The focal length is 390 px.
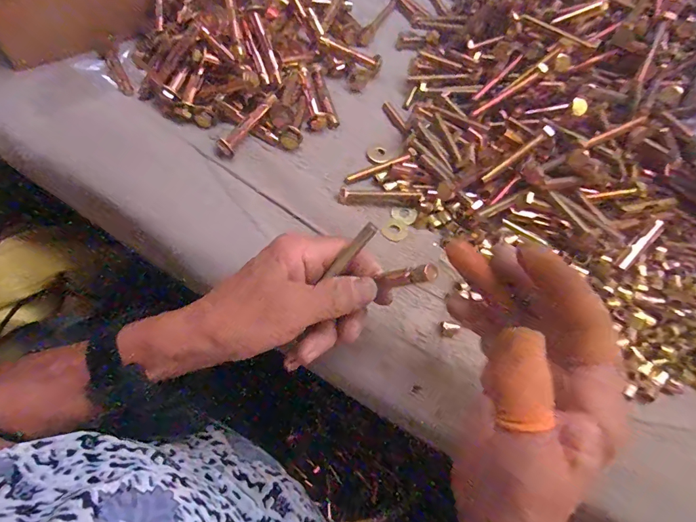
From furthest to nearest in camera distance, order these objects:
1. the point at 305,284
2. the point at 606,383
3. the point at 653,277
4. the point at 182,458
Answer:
the point at 653,277, the point at 182,458, the point at 305,284, the point at 606,383

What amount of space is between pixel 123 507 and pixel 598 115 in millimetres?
415

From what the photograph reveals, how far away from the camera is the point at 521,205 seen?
0.312m

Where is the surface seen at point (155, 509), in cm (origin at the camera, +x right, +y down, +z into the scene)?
(-10.6, 13.5, 20.3)

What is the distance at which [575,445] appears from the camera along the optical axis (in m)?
0.165

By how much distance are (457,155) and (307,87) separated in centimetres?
14.2

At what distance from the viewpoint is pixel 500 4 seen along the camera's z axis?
0.352 meters

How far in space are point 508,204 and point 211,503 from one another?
29.3cm

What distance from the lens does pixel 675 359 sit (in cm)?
27.9

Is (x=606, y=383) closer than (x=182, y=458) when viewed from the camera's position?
Yes

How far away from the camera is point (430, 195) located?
317 mm

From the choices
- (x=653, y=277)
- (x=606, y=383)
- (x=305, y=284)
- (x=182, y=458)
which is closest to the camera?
(x=606, y=383)

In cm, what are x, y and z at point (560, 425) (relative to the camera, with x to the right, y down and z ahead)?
(8.7, 6.8, 17.2)

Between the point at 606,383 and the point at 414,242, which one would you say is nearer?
the point at 606,383

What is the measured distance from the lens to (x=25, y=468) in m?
0.193

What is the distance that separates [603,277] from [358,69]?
10.39 inches

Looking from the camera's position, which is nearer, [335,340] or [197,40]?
[335,340]

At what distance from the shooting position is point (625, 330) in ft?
0.909

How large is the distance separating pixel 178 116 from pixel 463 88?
25.1cm

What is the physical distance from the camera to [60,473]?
0.200 m

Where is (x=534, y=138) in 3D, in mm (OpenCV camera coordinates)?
(140, -93, 313)

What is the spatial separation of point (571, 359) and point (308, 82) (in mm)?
291

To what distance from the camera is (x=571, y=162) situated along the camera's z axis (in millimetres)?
315
